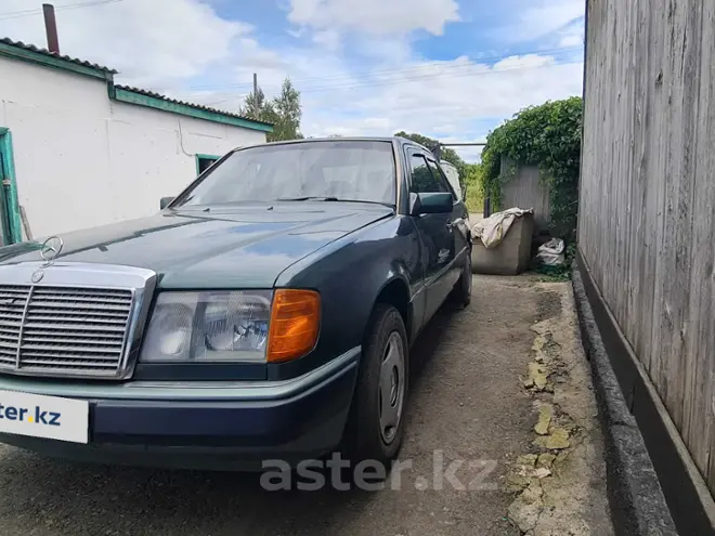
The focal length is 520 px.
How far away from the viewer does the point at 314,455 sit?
5.78 ft

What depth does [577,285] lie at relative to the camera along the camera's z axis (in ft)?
17.8

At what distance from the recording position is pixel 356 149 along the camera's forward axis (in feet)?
11.1

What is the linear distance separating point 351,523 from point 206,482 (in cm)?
73

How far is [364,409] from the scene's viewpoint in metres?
2.06

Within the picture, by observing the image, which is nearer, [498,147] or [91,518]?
[91,518]

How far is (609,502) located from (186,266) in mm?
1858

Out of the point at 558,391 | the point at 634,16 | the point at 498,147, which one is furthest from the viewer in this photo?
the point at 498,147

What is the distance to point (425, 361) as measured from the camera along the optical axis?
12.8ft

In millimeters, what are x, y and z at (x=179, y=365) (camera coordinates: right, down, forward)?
(-561, 308, 1663)

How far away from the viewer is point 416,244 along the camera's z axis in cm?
302

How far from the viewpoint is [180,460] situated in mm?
1698

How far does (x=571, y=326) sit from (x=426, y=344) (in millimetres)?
1455

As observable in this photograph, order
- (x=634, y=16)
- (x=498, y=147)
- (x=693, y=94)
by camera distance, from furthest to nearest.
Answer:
(x=498, y=147) > (x=634, y=16) > (x=693, y=94)

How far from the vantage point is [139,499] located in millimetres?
2242

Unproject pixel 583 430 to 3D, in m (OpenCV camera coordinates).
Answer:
(1.20, 0.86, 2.71)

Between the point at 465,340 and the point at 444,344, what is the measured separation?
23cm

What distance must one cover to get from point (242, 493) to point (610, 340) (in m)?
2.20

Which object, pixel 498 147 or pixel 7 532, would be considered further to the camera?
pixel 498 147

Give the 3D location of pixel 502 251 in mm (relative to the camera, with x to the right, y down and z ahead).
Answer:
(2100, -236, 7445)

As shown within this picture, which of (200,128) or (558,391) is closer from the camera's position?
(558,391)

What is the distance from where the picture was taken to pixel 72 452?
1768 mm

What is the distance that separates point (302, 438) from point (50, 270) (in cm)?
104
